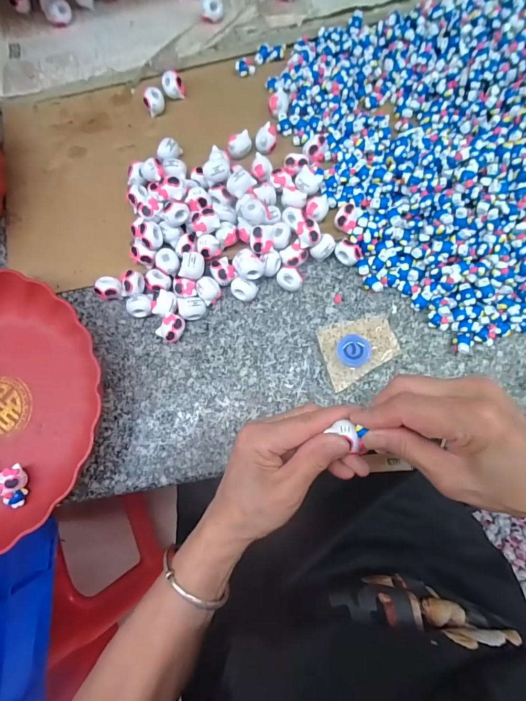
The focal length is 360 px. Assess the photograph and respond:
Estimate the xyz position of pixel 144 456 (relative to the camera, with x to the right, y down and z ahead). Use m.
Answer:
(-0.111, 0.099, 0.339)

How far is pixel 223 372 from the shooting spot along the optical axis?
0.353 m

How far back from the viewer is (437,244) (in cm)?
34.6

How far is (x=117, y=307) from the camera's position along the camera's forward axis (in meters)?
0.369

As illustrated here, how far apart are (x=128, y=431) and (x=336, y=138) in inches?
14.50

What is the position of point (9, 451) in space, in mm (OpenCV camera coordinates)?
(-238, 95, 340)

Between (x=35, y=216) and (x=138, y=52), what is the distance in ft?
0.731

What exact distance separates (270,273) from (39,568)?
0.528 m

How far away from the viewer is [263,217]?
0.342 m

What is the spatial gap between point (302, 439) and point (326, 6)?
0.478 metres

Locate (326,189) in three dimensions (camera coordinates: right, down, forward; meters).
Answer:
(0.065, -0.167, 0.374)

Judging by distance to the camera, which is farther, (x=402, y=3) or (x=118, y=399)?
(x=402, y=3)

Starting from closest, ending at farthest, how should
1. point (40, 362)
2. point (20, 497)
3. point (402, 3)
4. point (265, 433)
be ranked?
point (265, 433), point (20, 497), point (40, 362), point (402, 3)

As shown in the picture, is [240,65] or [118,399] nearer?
[118,399]

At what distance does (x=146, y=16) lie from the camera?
0.429m

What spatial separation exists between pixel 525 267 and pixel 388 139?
0.190 metres

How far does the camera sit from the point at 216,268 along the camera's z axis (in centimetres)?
35.3

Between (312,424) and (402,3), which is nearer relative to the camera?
(312,424)

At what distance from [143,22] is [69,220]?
260mm

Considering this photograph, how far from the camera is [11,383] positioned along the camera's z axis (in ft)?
1.161

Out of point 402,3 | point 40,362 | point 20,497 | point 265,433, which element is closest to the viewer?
point 265,433

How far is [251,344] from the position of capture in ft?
1.176

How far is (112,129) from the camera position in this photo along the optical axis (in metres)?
0.412
